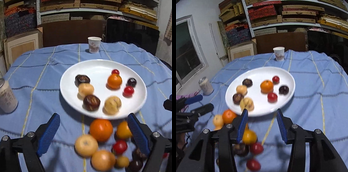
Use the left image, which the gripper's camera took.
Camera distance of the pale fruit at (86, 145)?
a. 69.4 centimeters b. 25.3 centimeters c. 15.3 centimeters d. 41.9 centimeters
c. 15.3 centimeters
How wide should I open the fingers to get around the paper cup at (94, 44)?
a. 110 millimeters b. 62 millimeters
b. 62 millimeters
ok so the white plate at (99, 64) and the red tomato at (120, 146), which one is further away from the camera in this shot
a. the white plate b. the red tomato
a. the white plate
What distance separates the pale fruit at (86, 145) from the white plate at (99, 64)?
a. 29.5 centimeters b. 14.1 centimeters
a. 29.5 centimeters
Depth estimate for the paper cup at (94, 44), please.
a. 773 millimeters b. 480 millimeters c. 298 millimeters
b. 480 millimeters
